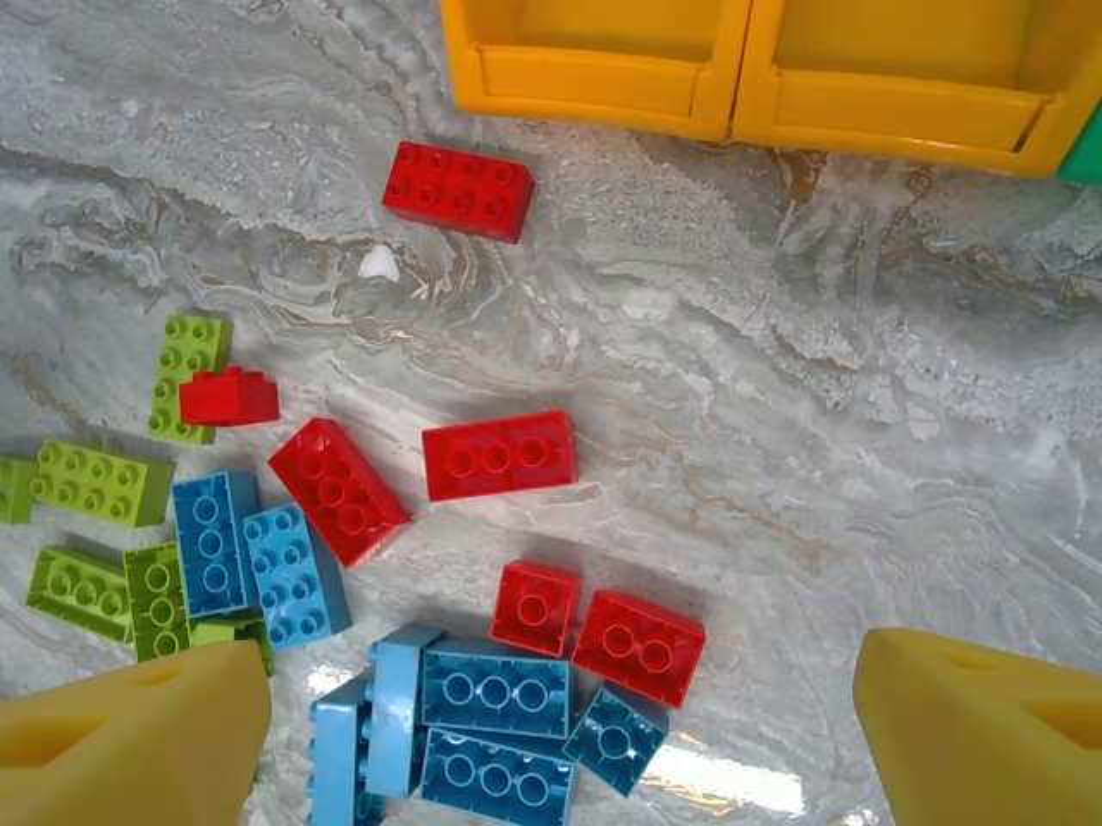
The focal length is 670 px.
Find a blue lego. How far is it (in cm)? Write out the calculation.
Position in the image: (303, 601)
Edge pixels: (277, 508), (314, 641)
Size in the image = sqrt((314 - 277)^2 + (641 - 508)^2) = 138 px
Actual size: about 6.2 cm
Depth = focal length * actual size / size in the image = 670 * 6.2 / 138 = 30.1 cm
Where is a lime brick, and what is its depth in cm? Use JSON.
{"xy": [78, 589], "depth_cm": 33.7}
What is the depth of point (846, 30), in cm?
29.2
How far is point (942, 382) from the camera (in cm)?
27.6
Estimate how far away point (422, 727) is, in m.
0.29
